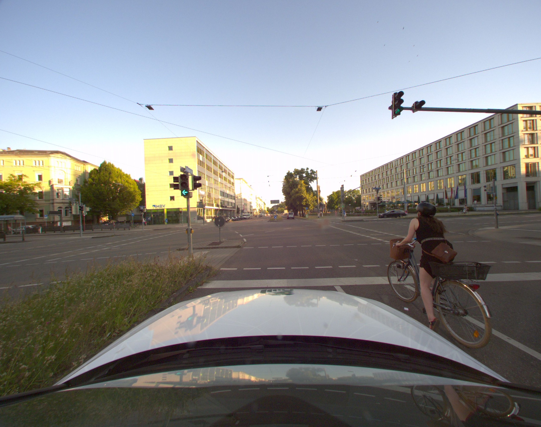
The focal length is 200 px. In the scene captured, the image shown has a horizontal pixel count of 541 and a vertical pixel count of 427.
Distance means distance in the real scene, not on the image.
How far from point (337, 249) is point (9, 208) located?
6218cm

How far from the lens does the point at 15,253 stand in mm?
12655

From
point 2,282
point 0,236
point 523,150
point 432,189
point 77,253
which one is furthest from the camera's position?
point 432,189

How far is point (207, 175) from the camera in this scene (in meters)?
62.4

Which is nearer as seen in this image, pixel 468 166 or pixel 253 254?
pixel 253 254

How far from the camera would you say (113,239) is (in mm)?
17430

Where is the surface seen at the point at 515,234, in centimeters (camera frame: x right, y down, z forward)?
(1340, 124, 1126)

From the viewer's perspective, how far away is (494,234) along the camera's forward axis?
39.3ft

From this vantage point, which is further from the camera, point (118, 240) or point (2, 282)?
point (118, 240)

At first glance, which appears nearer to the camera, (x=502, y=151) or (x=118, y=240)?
(x=118, y=240)

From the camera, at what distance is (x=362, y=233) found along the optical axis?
14.4 meters

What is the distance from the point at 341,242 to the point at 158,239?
13795mm

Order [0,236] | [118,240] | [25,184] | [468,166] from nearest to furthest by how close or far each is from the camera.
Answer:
[118,240]
[0,236]
[25,184]
[468,166]

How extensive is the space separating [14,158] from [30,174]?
400 centimetres

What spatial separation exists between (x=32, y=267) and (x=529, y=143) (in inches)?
2975

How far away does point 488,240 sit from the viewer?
1010 cm

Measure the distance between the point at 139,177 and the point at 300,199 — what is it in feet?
208

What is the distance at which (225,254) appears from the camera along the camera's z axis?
315 inches

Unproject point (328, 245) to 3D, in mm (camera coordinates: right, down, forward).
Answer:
(2618, 1570, 9761)

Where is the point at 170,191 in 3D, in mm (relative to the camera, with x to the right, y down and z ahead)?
(-27351, -5406, 53403)

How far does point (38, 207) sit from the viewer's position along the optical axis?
4240 centimetres

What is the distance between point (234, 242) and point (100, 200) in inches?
1960

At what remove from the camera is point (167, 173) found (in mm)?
53495
